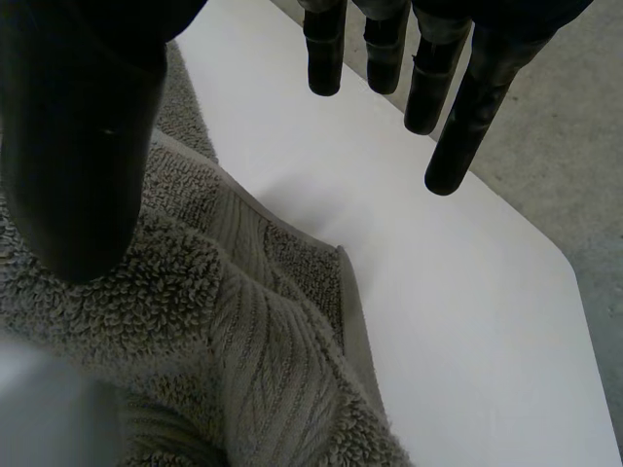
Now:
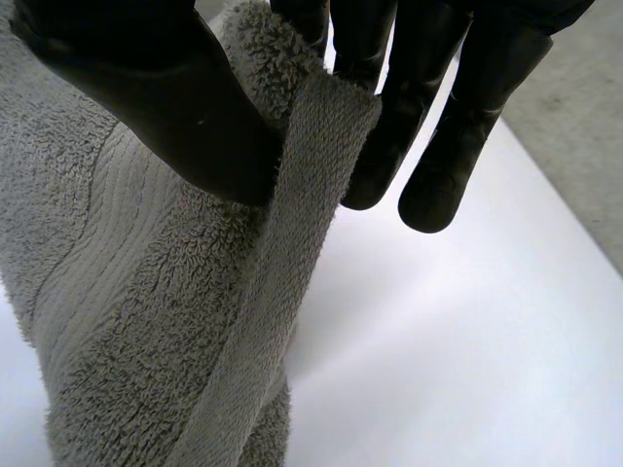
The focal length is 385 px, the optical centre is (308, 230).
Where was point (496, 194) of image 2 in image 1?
[349, 120]
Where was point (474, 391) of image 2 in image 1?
[398, 345]
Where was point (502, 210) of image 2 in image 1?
[361, 135]
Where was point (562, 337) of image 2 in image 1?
[462, 251]
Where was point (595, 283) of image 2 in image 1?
[468, 193]
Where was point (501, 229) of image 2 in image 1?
[366, 153]
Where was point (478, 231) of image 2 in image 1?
[341, 158]
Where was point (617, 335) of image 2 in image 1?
[503, 236]
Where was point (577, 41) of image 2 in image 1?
out of view
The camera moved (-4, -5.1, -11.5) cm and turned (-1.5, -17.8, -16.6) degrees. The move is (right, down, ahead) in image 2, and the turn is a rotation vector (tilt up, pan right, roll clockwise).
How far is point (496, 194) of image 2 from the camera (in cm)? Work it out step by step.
In image 1: (349, 120)
Lens distortion: small
Without the rotation = (349, 120) rotated by (1.5, 17.8, 16.6) degrees = (514, 134)
Shift in y = 134 - 194 = -60 px
Pixels from centre = 134 - 230 = -96 px
Depth = (focal length · move down - pixels from centre · move ahead) / shift = (385 · (-5.1) - (-96) · (-11.5)) / (-60) = (-1963.5 - 1104) / (-60) = -3067.5 / (-60) = 51.1 cm
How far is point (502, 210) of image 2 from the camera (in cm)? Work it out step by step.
In image 1: (361, 135)
Lens distortion: small
Without the rotation = (361, 135) rotated by (1.5, 17.8, 16.6) degrees = (523, 153)
Shift in y = 153 - 210 = -57 px
Pixels from centre = 153 - 230 = -77 px
Depth = (focal length · move down - pixels from centre · move ahead) / shift = (385 · (-5.1) - (-77) · (-11.5)) / (-57) = (-1963.5 - 885.5) / (-57) = -2849 / (-57) = 50.0 cm
